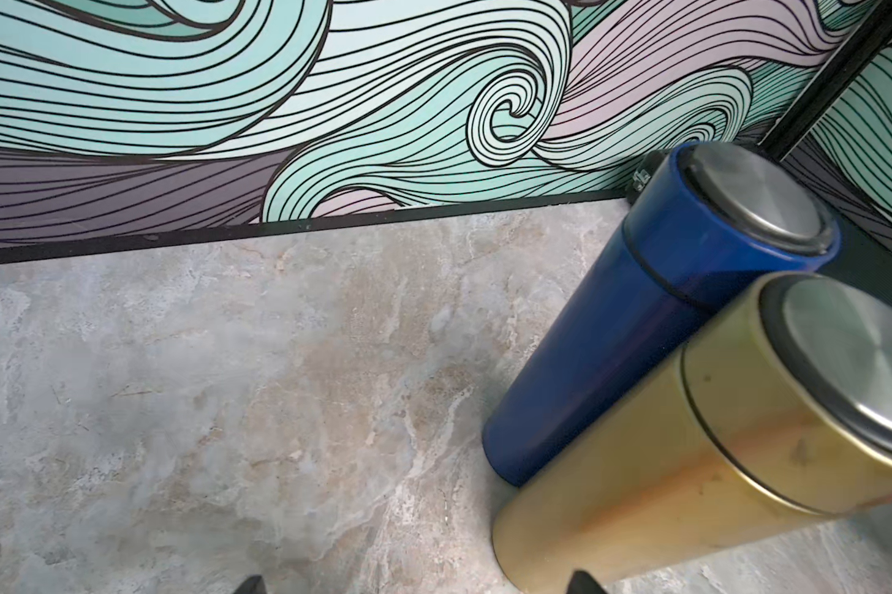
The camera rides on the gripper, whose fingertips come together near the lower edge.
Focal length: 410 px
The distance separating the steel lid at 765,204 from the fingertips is 162 mm.
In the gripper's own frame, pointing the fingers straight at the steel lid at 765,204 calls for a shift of 120 mm right and 66 mm up.
